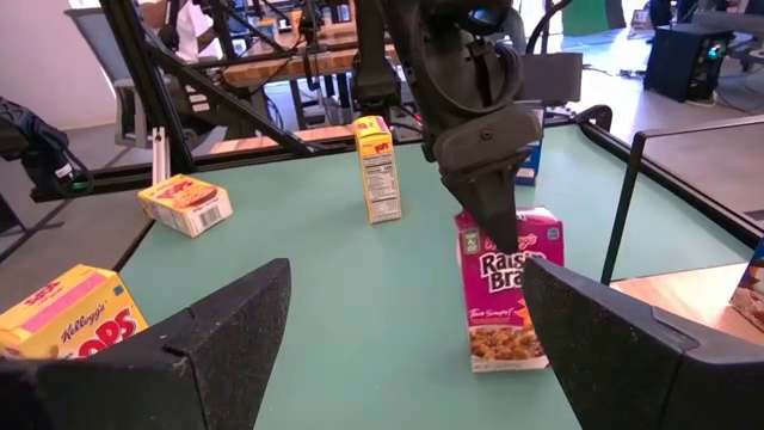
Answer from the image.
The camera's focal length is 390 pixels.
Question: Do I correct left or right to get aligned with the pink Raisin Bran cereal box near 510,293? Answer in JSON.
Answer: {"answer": "right"}

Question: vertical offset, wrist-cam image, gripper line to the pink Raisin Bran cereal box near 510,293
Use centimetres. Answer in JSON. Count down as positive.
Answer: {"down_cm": 9.1}

